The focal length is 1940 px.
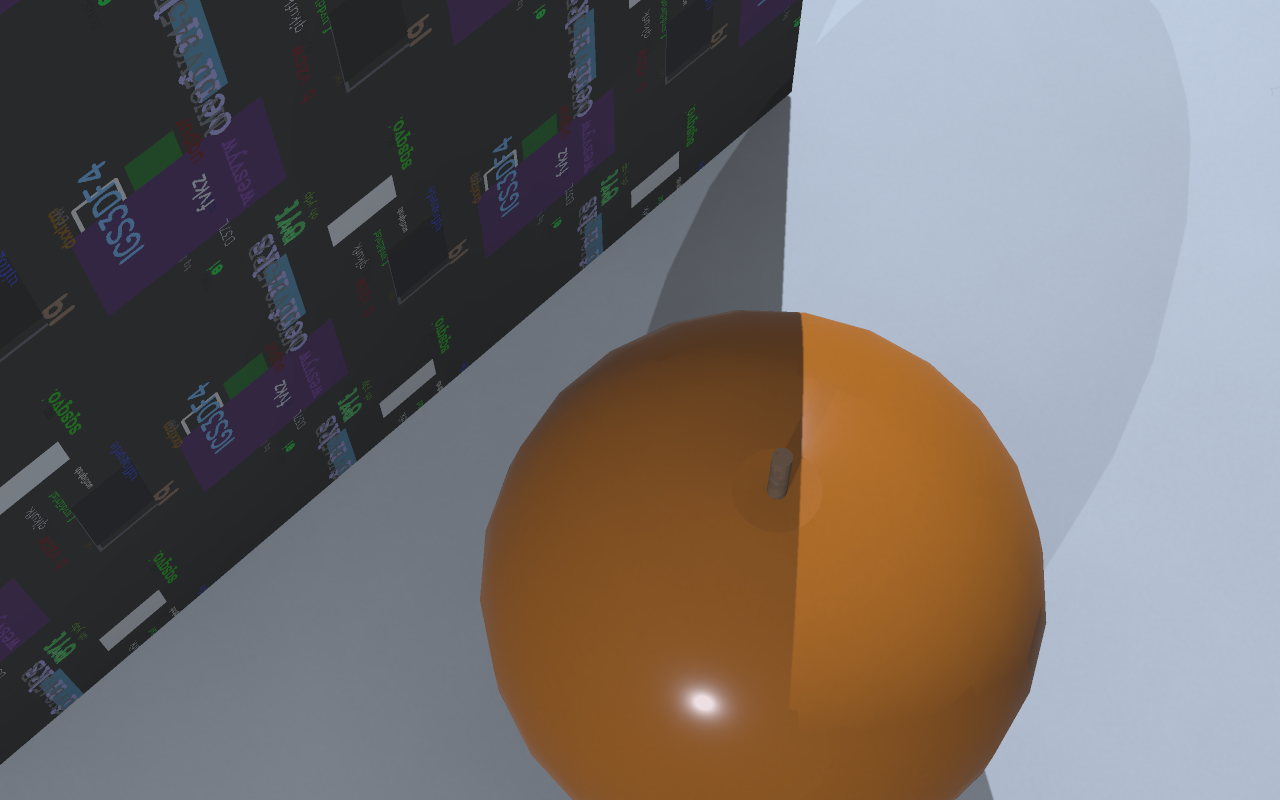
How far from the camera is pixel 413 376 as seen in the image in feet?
1.019

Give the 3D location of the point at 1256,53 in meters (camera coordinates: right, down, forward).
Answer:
(0.112, -0.063, 0.352)

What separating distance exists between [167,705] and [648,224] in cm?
11.4

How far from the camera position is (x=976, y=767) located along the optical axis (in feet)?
0.833

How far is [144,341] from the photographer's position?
0.243 metres

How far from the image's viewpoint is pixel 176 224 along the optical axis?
231mm

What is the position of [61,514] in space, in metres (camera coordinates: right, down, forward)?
(-0.077, 0.015, 0.258)

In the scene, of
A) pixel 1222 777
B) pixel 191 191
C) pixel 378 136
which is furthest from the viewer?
pixel 1222 777

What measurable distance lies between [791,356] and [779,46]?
0.095 m

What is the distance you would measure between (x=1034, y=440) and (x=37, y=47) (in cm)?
18.4

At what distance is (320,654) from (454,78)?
9.9cm

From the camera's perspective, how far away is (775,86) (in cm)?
34.0

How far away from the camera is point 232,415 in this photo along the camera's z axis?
274mm

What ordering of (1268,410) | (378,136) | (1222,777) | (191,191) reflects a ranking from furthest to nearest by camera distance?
(1268,410)
(1222,777)
(378,136)
(191,191)

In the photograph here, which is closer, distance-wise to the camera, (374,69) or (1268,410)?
(374,69)

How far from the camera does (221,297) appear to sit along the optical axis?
0.819 feet

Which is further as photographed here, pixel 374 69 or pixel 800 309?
pixel 800 309

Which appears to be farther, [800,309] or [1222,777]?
[800,309]

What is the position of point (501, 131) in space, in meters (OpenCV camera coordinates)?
(-0.020, -0.038, 0.276)

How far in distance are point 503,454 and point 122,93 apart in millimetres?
124

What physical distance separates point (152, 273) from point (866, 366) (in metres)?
0.091

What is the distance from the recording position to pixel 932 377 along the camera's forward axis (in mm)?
259

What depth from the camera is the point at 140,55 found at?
0.669 feet
